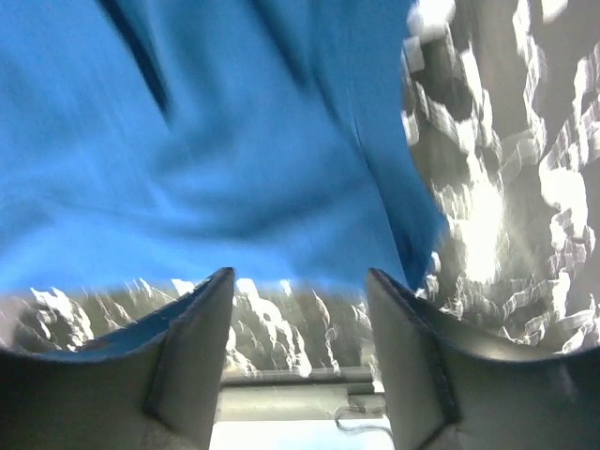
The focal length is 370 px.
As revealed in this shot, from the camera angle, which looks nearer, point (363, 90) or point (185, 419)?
point (185, 419)

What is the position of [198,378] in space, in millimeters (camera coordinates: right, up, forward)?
(-26, -37, 90)

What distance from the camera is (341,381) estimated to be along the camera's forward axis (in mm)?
421

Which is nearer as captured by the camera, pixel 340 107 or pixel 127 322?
pixel 340 107

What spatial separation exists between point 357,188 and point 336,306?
5.20 inches

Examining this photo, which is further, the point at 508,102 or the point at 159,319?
the point at 508,102

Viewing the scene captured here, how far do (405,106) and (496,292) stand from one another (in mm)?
180

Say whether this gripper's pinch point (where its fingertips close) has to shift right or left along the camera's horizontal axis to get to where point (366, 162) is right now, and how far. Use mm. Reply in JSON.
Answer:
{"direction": "right", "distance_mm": 35}

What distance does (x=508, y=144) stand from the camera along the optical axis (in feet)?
0.622

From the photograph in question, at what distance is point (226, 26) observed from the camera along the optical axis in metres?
0.146

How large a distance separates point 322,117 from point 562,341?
0.317 m

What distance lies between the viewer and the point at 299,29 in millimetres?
148

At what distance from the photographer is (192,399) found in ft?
0.277

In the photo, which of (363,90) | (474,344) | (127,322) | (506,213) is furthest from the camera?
(127,322)

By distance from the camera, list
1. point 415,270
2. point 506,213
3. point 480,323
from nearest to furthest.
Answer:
point 506,213 < point 415,270 < point 480,323

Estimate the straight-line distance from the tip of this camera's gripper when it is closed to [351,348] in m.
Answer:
0.236

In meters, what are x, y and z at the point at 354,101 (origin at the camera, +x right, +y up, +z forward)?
(0.024, 0.061, 0.175)

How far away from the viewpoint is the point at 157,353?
7.0 cm

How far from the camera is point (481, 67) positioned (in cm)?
16.2

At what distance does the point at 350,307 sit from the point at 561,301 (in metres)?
0.166

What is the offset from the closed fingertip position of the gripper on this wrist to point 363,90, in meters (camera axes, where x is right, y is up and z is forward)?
(0.030, 0.084, 0.022)

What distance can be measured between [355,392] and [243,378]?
13.2 centimetres

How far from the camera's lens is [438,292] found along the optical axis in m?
0.286

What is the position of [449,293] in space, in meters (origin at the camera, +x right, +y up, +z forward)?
(0.114, -0.051, 0.286)

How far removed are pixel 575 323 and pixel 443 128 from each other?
242 mm

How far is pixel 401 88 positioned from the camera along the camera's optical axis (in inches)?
6.70

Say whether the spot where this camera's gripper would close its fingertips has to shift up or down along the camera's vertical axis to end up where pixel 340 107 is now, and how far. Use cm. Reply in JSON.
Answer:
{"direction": "up", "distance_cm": 7.8}
